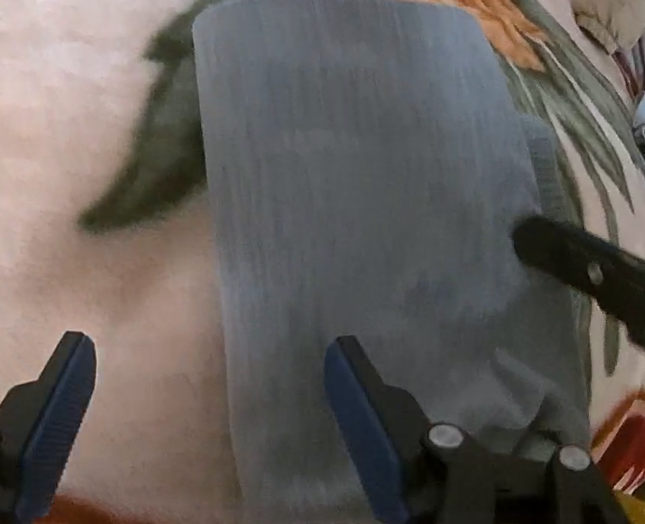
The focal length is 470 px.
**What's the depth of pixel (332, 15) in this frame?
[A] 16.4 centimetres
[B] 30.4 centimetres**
[A]

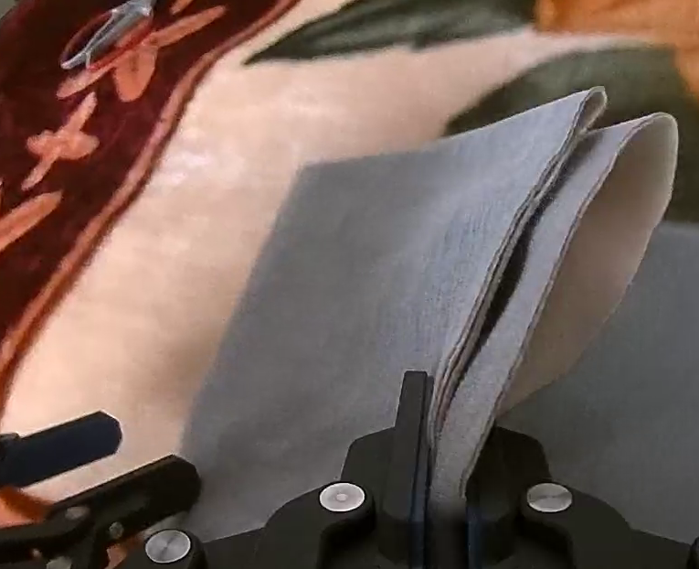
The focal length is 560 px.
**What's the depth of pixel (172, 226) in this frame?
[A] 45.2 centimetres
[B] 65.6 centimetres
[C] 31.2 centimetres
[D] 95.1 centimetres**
[C]

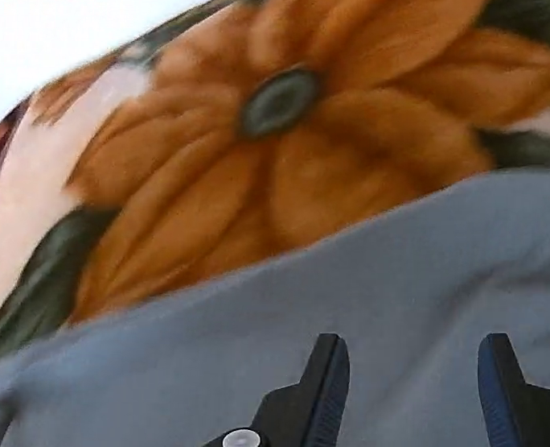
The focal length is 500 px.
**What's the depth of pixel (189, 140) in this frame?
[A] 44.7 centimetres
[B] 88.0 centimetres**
[A]

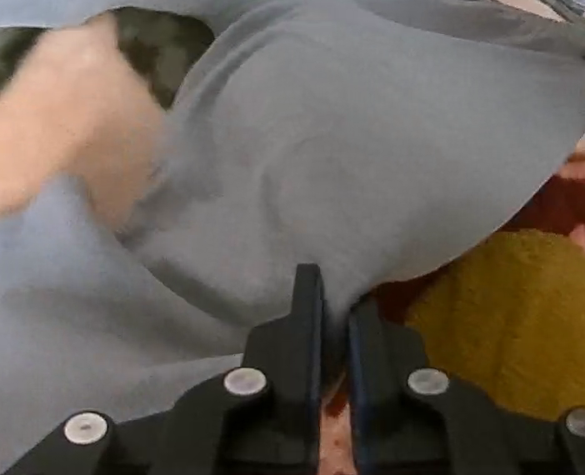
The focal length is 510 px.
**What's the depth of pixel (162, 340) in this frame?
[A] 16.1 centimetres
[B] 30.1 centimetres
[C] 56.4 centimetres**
[A]

